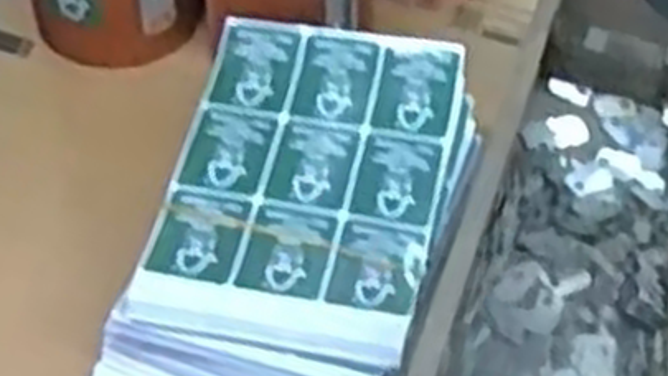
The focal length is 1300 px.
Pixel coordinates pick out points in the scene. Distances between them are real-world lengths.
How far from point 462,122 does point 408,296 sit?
3.58 inches

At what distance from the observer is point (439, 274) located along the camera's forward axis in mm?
485

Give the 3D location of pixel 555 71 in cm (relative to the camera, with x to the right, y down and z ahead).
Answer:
(10.6, -5.6, 61.9)

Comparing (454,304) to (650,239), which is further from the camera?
(650,239)

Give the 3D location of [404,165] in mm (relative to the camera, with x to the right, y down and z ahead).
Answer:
(28, -9, 518)

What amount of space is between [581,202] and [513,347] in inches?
3.45

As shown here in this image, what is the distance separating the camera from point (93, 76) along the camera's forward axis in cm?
62.2

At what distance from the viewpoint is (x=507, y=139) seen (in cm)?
51.6

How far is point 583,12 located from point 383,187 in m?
0.185

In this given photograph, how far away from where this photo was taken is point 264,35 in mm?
552

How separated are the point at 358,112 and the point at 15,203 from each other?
158mm

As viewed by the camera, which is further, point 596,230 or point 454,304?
point 596,230

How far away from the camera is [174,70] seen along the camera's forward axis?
2.058 feet

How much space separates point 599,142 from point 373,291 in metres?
0.164

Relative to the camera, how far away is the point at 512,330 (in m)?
0.504

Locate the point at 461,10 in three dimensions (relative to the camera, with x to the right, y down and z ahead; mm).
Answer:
(65, -91, 662)

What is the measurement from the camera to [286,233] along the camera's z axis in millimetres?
497

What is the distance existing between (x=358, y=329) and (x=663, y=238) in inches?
5.90

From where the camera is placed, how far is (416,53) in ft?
1.780

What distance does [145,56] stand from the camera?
0.624 metres
